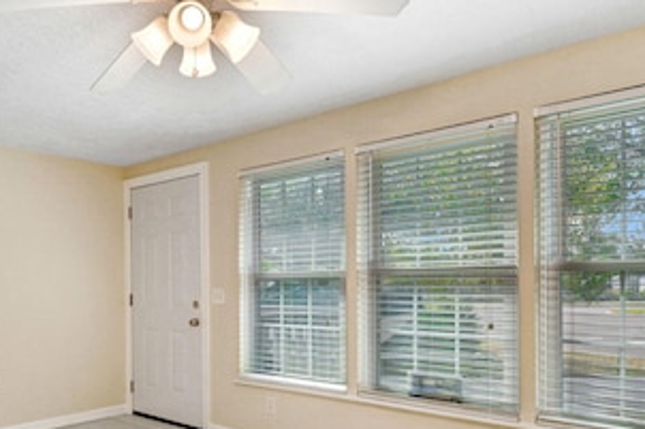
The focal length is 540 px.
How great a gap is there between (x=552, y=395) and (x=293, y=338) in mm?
1619

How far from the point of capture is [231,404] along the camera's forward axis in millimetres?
3912

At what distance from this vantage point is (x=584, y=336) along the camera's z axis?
2830mm

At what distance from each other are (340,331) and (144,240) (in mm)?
2082

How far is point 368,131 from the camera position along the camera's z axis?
3535 millimetres

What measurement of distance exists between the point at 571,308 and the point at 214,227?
7.97ft

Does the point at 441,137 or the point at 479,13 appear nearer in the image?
the point at 479,13

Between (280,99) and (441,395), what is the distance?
1958mm

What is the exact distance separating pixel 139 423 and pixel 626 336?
345 cm

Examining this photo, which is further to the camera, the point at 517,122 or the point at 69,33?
the point at 517,122

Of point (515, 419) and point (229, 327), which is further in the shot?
point (229, 327)

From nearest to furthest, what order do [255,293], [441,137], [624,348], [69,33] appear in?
[69,33]
[624,348]
[441,137]
[255,293]

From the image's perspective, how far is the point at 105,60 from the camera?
8.51ft

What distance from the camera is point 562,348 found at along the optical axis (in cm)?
287

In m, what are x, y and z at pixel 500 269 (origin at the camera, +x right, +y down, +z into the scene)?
(0.88, 0.32, 3.03)

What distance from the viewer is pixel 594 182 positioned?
9.47 feet

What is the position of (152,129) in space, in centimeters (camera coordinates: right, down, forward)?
(-121, -59, 373)

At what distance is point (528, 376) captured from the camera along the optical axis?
288 centimetres

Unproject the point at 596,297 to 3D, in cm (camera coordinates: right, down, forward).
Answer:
(123, 42, 282)

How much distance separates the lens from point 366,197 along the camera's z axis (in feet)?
11.6

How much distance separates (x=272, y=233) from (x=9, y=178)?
6.98ft

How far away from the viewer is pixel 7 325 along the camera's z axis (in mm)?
3766

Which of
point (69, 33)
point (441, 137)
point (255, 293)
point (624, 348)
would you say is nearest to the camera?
point (69, 33)
